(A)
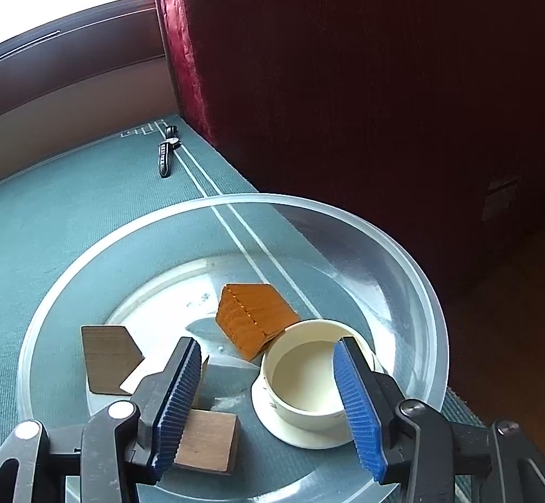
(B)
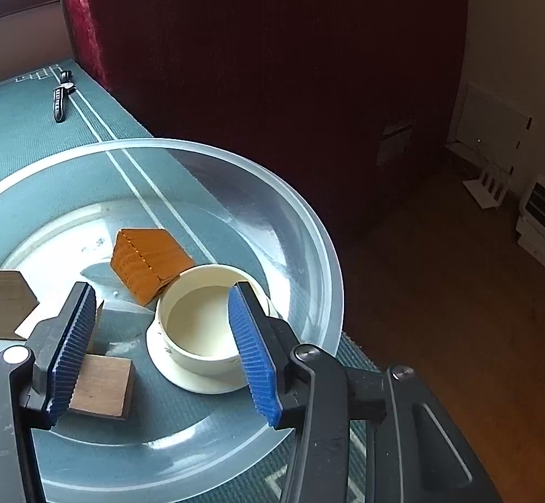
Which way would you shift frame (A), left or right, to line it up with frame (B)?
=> left
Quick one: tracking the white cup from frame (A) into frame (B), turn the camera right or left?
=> left
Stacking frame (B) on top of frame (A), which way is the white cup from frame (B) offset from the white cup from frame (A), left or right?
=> left
